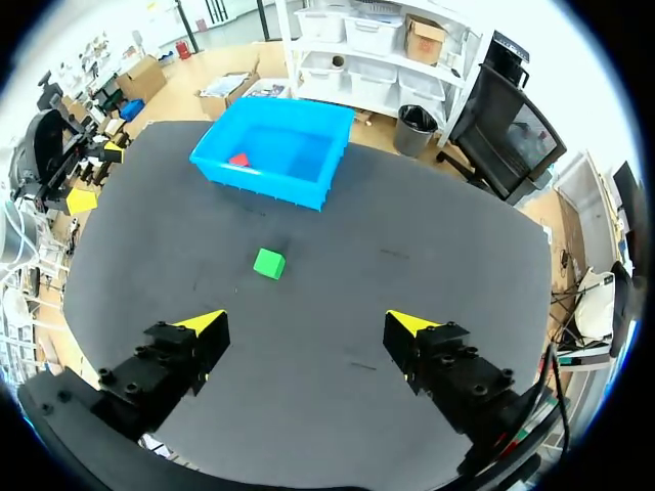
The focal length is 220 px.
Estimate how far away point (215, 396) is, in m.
0.23
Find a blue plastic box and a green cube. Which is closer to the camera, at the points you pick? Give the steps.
Blue plastic box: pixel (292, 140), depth ≈ 36.7 cm
Green cube: pixel (269, 263), depth ≈ 26.5 cm
Comparison: 26.5 < 36.7
Closer to the camera: green cube
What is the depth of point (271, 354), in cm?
25.2
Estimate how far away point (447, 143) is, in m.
1.27
